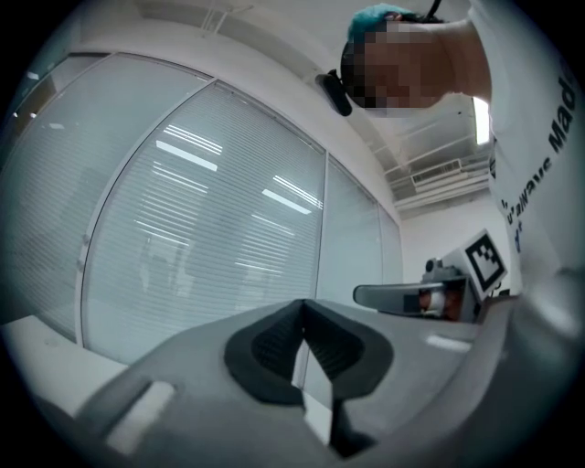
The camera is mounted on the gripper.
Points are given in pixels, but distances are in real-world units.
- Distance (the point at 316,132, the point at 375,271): 1.9 metres
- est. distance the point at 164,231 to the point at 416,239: 3.9 metres
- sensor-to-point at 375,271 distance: 1.7 metres
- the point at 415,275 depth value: 2.3 metres
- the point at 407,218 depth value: 2.8 metres
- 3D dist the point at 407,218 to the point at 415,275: 1.4 metres
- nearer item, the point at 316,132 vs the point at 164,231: the point at 164,231
